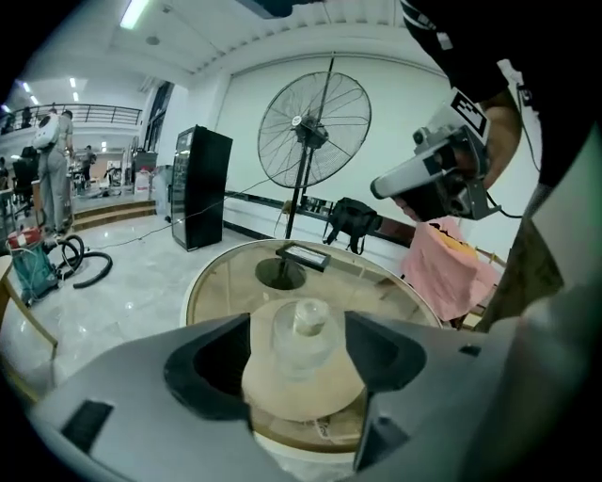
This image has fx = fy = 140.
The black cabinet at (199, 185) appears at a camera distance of 101.8 cm.
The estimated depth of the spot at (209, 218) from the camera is 122.7 cm.
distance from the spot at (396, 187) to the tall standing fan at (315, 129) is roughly 89.3 cm
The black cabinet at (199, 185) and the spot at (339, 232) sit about 136.5 cm from each other.
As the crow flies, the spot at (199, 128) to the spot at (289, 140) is 76.7 cm.
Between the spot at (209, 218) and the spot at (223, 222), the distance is 75.1 cm.
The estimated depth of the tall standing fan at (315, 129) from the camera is 75.0 cm.
